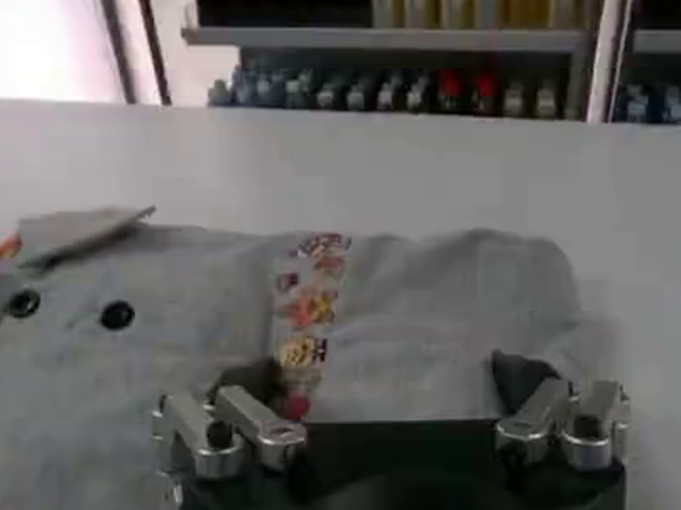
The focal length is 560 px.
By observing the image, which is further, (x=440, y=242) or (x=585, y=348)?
(x=440, y=242)

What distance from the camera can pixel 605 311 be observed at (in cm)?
25.8

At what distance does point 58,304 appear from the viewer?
28.8 cm

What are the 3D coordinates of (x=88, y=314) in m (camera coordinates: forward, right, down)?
(0.278, -0.122, 0.029)

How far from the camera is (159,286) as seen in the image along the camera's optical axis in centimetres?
28.9

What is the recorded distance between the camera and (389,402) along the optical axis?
0.714ft

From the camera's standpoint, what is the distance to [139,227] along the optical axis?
346 mm

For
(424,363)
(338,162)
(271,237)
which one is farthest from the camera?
(338,162)

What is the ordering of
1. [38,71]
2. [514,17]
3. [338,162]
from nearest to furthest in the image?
[338,162] < [514,17] < [38,71]

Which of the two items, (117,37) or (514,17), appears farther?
(117,37)

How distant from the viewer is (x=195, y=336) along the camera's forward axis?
0.26 meters

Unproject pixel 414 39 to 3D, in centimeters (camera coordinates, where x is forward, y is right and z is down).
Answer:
(116.4, 15.7, -45.1)

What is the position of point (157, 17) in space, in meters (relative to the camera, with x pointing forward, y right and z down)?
(2.021, -0.648, -0.845)

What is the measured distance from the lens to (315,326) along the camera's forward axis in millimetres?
255

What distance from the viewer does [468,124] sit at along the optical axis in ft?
1.58

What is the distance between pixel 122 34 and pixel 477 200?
206.2cm

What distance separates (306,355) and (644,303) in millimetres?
163

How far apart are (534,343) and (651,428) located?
55mm

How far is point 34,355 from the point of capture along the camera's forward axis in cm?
25.7

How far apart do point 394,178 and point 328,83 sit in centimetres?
106.0

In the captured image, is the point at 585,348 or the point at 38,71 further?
the point at 38,71

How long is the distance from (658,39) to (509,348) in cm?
104.6

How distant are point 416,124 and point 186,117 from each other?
0.22 meters
